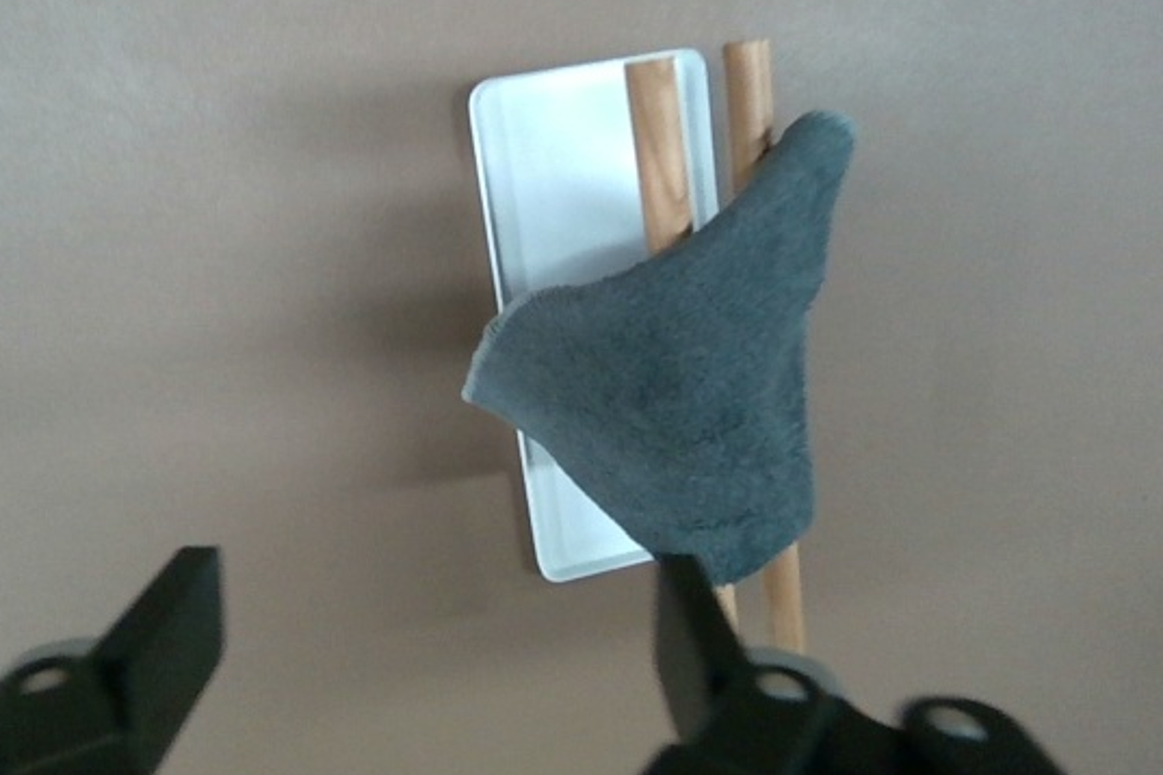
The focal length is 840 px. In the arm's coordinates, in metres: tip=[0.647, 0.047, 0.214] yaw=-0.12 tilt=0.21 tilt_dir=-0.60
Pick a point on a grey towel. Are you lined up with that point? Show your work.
Grey towel: at (652, 375)
Spot straight below the gripper: (378, 343)
Error right in the image ≈ 0.077 m
Error up in the image ≈ 0.017 m, after correcting for the viewing angle (in raw pixels, the point is below the landing spot)
Image right, in the arm's axes = (cos(yaw), sin(yaw)) = (cos(-0.12), sin(-0.12)) = (0.993, -0.120)
Image up, in the arm's axes = (-sin(yaw), cos(yaw)) = (0.120, 0.993)
Move = error right * image right + error up * image up = 0.077 * (0.993, -0.120) + 0.017 * (0.120, 0.993) = (0.079, 0.008) m
Target = tip + move = (0.647, 0.047) + (0.079, 0.008) = (0.726, 0.055) m
Distance to move = sqrt(0.079^2 + 0.008^2) = 0.079 m
Lined up (within 0.02 m)? 0.079 >= 0.02, so no
